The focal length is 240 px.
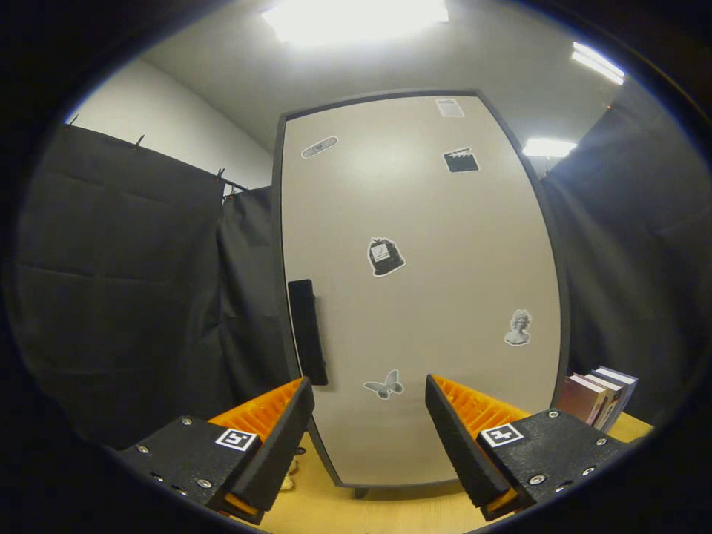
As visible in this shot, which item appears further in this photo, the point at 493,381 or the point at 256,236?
the point at 256,236

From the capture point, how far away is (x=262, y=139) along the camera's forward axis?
2333mm

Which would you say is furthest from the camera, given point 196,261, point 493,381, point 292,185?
point 196,261

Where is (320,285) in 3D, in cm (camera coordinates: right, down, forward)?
(-4.1, 2.5, 27.5)

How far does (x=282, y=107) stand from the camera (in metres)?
1.888

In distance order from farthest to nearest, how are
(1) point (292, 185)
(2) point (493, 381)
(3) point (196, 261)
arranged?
(3) point (196, 261), (1) point (292, 185), (2) point (493, 381)

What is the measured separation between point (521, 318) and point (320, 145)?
0.364 meters

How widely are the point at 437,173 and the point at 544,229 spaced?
0.153m

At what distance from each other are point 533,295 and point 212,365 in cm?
116.0

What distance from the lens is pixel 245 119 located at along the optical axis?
6.263 ft

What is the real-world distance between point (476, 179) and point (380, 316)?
8.63 inches

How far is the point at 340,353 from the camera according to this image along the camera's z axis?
10.30 inches

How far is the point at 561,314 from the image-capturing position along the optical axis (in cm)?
21.0

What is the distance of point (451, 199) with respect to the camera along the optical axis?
256 millimetres

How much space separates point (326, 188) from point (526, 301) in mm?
286

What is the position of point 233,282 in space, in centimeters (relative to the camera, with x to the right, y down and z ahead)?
(-58.8, 8.1, 105.8)

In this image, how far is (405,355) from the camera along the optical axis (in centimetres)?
24.7

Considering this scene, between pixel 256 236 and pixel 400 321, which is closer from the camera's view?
pixel 400 321

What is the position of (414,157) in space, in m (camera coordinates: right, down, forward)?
(0.071, -0.159, 0.272)

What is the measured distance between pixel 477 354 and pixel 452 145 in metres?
0.297

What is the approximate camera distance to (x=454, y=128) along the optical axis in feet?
0.873

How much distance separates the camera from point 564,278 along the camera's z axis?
0.701 feet

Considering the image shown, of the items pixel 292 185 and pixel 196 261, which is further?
pixel 196 261
